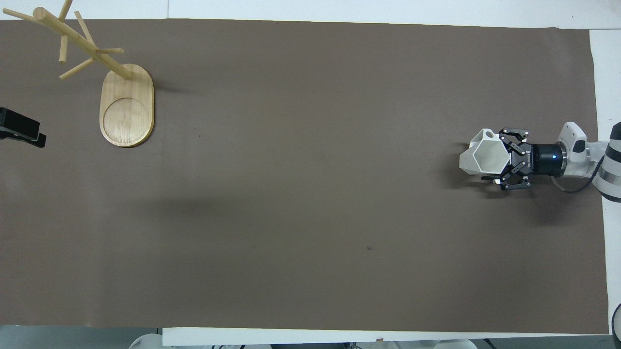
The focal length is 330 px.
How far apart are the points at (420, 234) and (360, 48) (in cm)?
51.2
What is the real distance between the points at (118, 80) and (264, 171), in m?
0.448
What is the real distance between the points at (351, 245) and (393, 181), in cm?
19.7
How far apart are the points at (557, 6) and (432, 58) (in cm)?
37.9
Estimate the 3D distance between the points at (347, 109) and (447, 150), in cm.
28.0
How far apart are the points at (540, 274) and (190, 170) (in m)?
0.931
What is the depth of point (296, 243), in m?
0.839
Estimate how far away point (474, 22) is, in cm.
88.7
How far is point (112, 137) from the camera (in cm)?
84.8
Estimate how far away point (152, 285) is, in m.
0.818
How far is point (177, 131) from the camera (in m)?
0.857
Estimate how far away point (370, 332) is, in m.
0.820
